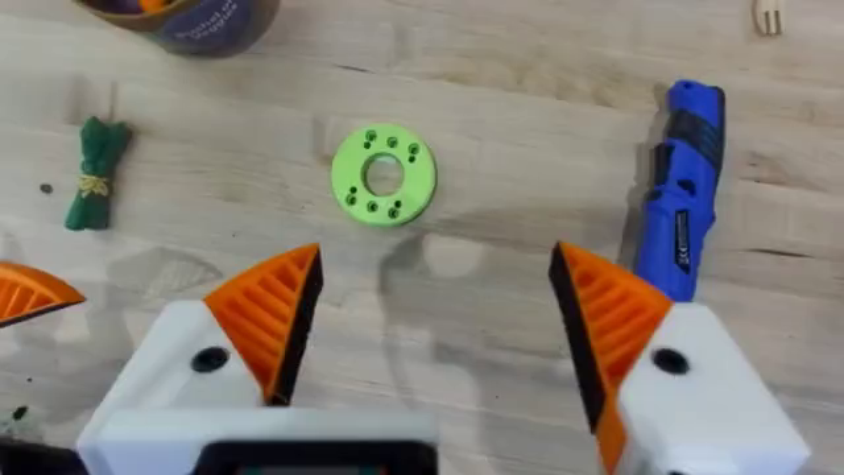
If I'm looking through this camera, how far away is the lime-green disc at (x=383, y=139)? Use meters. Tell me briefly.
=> The lime-green disc at (x=383, y=139) lies at roughly 0.410 meters from the camera.
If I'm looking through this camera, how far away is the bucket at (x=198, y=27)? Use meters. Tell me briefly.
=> The bucket at (x=198, y=27) lies at roughly 0.376 meters from the camera.
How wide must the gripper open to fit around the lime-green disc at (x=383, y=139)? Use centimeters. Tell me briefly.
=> The lime-green disc at (x=383, y=139) has a width of 8.9 centimeters.
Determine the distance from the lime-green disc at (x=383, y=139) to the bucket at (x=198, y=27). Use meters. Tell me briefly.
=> The distance from the lime-green disc at (x=383, y=139) to the bucket at (x=198, y=27) is 0.166 meters.
